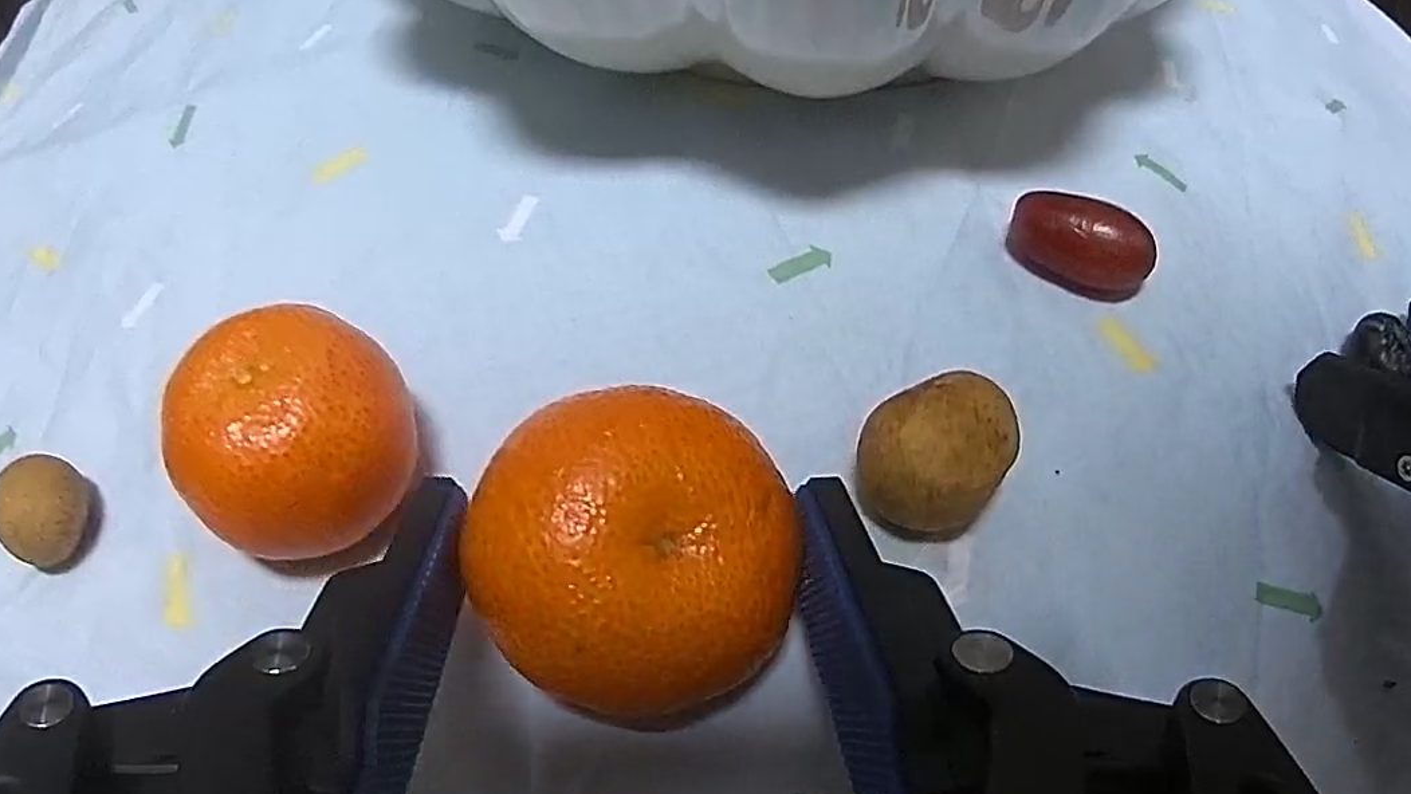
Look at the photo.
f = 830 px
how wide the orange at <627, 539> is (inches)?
My estimate is 1.7 in.
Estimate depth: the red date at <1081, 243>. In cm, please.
Looks like 15.2 cm.
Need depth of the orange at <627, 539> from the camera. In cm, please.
The camera is 9.6 cm from the orange at <627, 539>.
